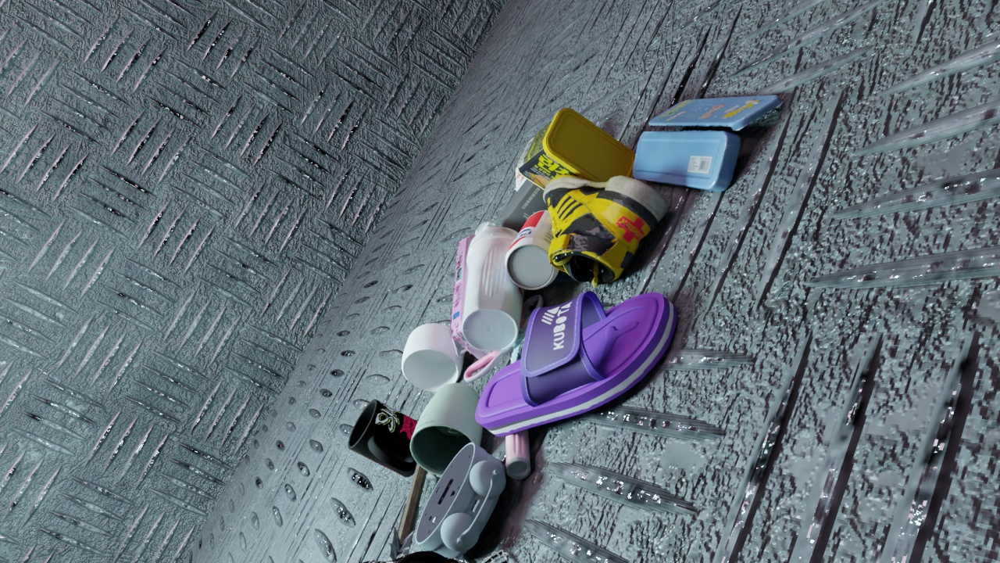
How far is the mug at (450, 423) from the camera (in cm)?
92.2
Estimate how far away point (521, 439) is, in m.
0.836
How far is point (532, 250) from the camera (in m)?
0.921
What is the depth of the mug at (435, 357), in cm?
111.4
